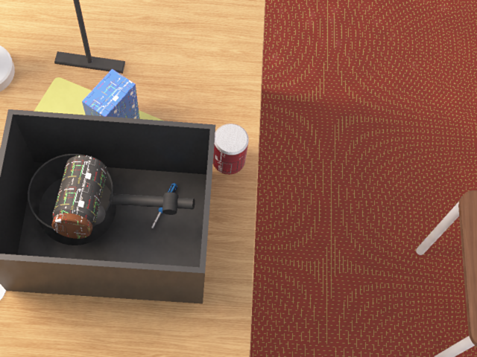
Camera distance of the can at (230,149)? 5.0 ft
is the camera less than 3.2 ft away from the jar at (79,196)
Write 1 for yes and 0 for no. 0
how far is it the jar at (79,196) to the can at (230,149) 1.1 ft
